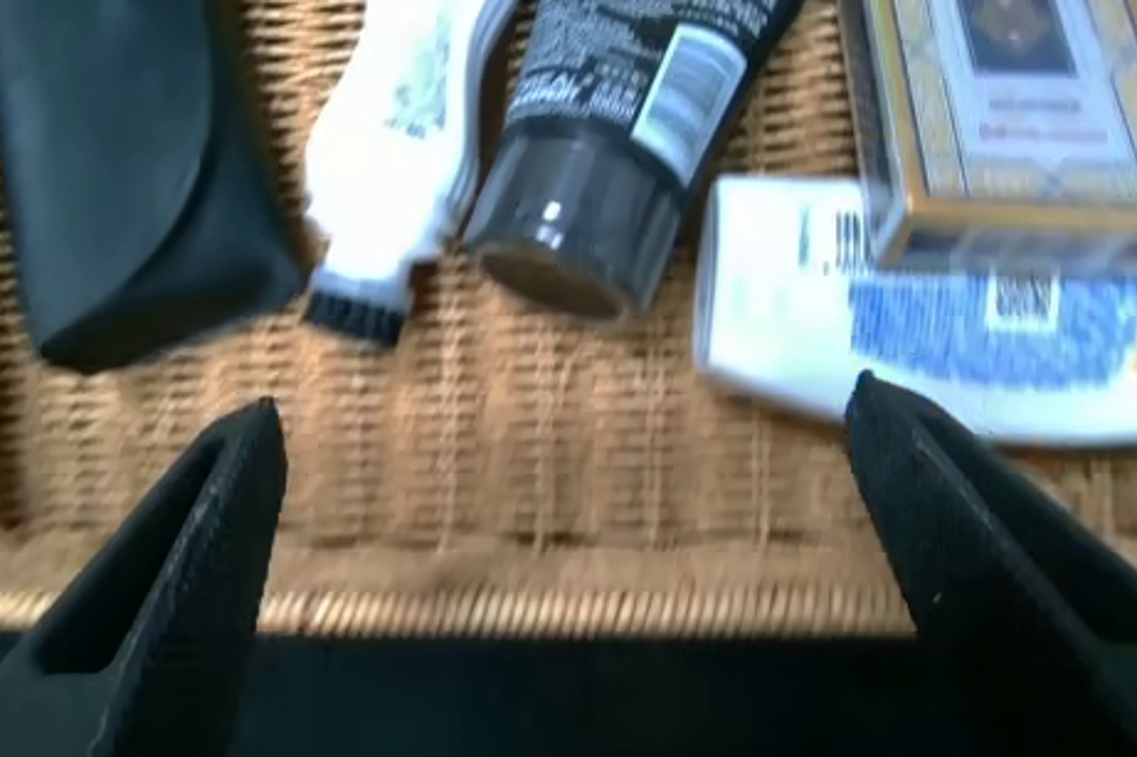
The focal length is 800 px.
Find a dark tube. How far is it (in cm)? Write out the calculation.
Position in the image: (617, 136)
Endpoints: (519, 78), (704, 170)
Span in the image = √((704 − 519)² + (170 − 78)²) = 207 px
Real span ≈ 5.0 cm
Depth = focal length × real span ÷ span in the image = 800 × 5.0 ÷ 207 = 19.3 cm
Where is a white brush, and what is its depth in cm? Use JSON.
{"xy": [393, 149], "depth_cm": 20.6}
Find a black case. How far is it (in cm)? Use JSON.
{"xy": [109, 171], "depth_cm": 20.2}
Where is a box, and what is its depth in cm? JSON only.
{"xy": [1022, 112], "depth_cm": 16.5}
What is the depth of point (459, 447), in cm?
23.0
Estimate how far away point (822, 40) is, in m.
0.219
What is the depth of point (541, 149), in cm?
18.4
